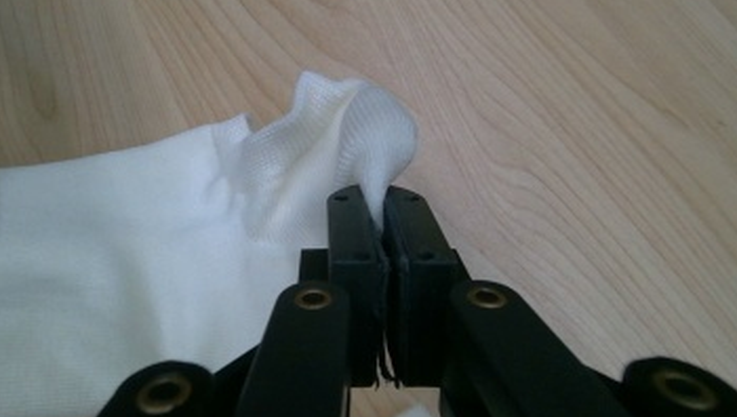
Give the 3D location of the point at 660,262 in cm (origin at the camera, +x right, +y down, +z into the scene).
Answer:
(10.6, 1.9, 17.4)

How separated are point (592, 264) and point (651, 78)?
0.090 metres

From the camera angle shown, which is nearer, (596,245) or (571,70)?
(596,245)

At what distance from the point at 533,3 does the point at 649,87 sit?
6.2 cm

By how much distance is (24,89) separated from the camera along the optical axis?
173 millimetres

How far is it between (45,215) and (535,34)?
0.198 meters

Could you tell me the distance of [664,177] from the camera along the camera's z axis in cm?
18.6

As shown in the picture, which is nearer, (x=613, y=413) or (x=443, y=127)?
(x=613, y=413)

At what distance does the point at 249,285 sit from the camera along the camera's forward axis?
0.358 feet

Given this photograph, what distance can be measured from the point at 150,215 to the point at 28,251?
1.14 inches

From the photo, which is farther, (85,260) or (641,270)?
(641,270)

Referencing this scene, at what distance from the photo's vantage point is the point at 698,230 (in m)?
0.180

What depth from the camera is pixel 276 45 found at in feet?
0.626

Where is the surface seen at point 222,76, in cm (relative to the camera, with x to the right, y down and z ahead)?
(-6.1, -5.4, 18.3)

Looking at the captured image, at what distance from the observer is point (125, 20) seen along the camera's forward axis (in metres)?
0.188

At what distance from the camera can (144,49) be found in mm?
184

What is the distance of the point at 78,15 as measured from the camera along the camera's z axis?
7.37 inches
